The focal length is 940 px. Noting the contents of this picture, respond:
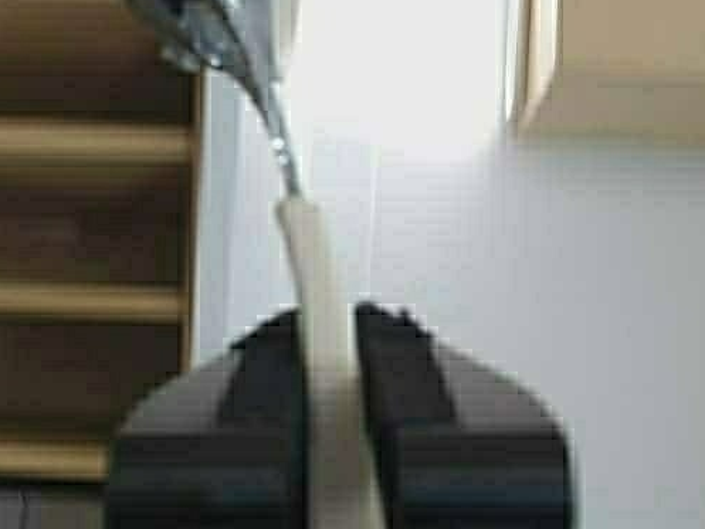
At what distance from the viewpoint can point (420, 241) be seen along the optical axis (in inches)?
55.56

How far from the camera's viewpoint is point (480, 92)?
55.41 inches

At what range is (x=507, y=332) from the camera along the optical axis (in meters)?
1.399

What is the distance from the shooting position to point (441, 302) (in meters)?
1.407

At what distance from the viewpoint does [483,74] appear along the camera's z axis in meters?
1.407

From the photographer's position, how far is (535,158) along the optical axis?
55.08 inches

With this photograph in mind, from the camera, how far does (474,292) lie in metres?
1.404
